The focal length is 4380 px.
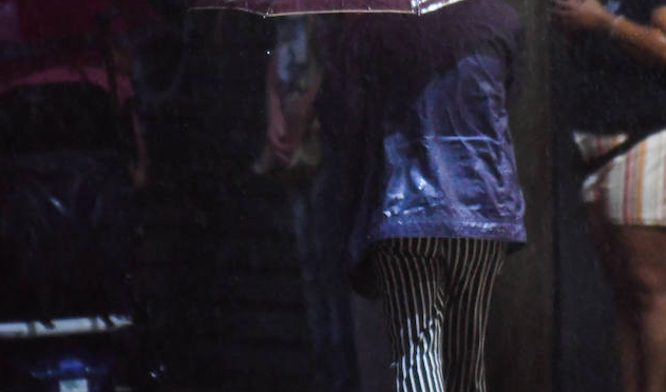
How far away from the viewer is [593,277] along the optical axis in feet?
57.5

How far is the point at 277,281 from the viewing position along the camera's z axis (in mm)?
20443

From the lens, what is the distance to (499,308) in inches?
711

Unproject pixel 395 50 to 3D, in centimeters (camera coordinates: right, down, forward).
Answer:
(19, -44, 1320)

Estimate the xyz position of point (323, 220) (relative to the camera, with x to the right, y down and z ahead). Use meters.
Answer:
(-0.04, 0.10, 18.21)

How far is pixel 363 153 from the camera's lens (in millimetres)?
13499

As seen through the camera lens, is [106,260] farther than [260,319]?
No

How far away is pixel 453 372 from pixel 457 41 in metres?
1.04

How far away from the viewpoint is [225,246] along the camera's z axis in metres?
20.8

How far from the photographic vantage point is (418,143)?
13.1 m

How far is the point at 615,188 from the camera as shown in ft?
54.3

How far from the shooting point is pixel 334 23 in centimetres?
1642

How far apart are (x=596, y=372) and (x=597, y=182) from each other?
111 centimetres

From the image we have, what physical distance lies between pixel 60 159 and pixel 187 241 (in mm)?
4670

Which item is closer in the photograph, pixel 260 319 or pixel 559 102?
pixel 559 102

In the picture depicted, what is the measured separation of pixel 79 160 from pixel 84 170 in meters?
0.04

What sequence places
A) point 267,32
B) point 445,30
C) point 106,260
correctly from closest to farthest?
point 445,30, point 106,260, point 267,32

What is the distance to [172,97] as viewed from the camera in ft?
69.2

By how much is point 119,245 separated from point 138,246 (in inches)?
7.8

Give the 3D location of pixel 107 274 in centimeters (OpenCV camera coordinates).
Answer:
(-86, 30, 1668)

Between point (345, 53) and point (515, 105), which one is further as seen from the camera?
point (515, 105)

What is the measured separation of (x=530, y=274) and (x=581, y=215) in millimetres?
497

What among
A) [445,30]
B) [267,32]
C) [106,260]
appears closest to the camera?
[445,30]
